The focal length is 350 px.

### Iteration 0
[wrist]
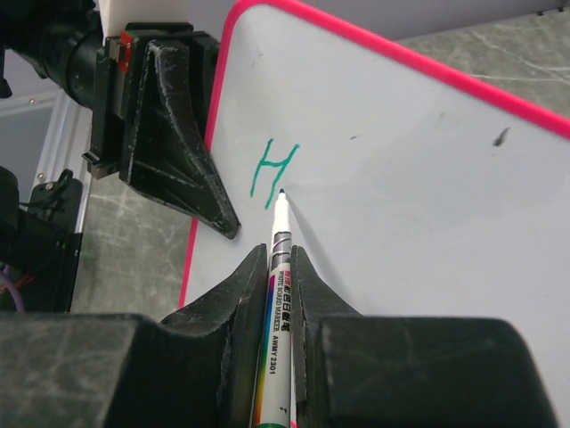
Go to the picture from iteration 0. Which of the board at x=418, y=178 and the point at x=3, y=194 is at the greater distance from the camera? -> Probably the point at x=3, y=194.
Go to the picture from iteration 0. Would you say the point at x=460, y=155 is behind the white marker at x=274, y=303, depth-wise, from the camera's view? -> Yes.

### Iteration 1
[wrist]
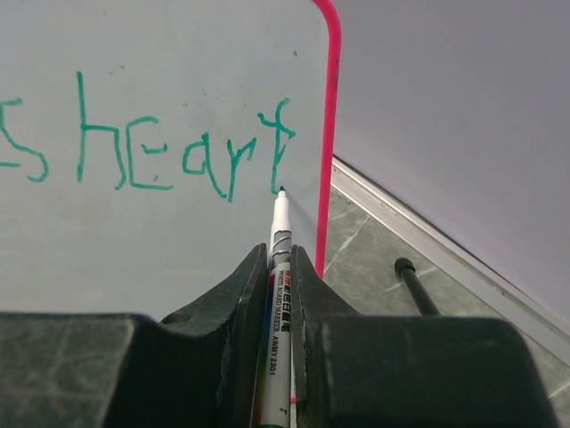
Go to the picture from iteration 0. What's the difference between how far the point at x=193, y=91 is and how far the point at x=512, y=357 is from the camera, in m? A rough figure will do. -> 0.19 m more distance.
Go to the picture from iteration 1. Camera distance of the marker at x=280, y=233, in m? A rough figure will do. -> The marker at x=280, y=233 sits about 0.16 m away.

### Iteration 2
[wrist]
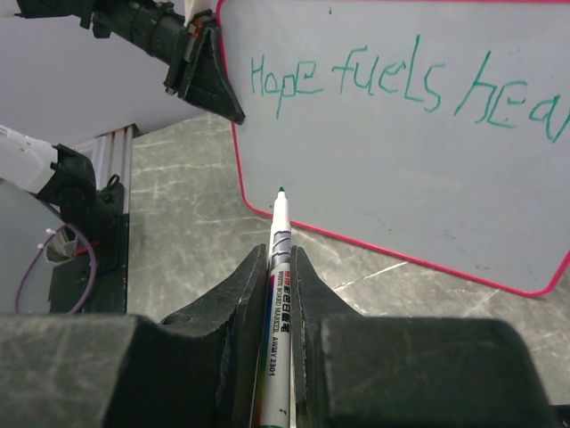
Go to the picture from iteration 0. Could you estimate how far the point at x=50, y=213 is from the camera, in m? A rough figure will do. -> I'd say 0.46 m.
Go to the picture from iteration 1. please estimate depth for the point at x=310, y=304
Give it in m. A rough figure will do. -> The point at x=310, y=304 sits about 0.09 m away.
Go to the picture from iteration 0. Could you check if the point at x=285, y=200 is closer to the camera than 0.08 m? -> No.
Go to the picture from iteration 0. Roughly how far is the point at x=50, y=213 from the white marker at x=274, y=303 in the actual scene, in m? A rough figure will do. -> Around 0.46 m.
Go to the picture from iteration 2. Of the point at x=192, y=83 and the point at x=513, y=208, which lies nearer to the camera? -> I'd say the point at x=513, y=208.
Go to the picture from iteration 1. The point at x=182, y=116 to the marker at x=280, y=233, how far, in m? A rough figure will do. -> I'd say 0.08 m.
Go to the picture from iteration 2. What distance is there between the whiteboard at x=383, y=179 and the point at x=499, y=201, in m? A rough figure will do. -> Best guess: 0.12 m.
